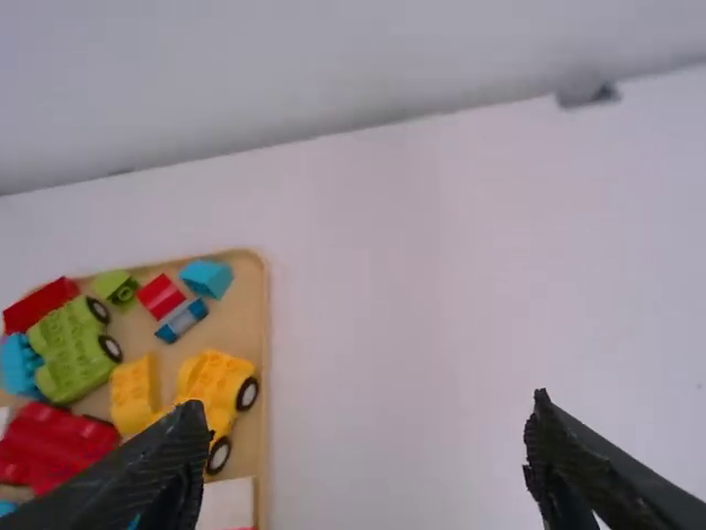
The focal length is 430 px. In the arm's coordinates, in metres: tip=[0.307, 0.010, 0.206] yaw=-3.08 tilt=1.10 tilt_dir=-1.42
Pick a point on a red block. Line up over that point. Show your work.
Red block: at (160, 295)
Spot straight below the gripper: below the image
Gap right in the image ≈ -0.220 m
Gap up in the image ≈ 0.183 m
Image right, in the arm's axes = (cos(yaw), sin(yaw)) = (cos(-3.08), sin(-3.08)) = (-0.998, -0.062)
Image up, in the arm's axes = (-sin(yaw), cos(yaw)) = (0.062, -0.998)
Move = gap right × image right + gap up × image up = -0.220 × (-0.998, -0.062) + 0.183 × (0.062, -0.998) = (0.231, -0.169) m
Goal = tip + move = (0.307, 0.010) + (0.231, -0.169) = (0.538, -0.159) m
Distance to move = √(0.231² + (-0.169)²) = 0.286 m
Lined up to begin with (within 0.02 m)? 0.286 ≥ 0.02, so no
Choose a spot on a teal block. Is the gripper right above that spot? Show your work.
Teal block: at (210, 278)
Spot straight below the gripper: below the image
Gap right in the image ≈ -0.175 m
Gap up in the image ≈ 0.195 m
Image right, in the arm's axes = (cos(yaw), sin(yaw)) = (cos(-3.08), sin(-3.08)) = (-0.998, -0.062)
Image up, in the arm's axes = (-sin(yaw), cos(yaw)) = (0.062, -0.998)
Move = gap right × image right + gap up × image up = -0.175 × (-0.998, -0.062) + 0.195 × (0.062, -0.998) = (0.187, -0.184) m
Goal = tip + move = (0.307, 0.010) + (0.187, -0.184) = (0.494, -0.174) m
Distance to move = √(0.187² + (-0.184)²) = 0.262 m
Lined up (within 0.02 m)? 0.262 ≥ 0.02, so no
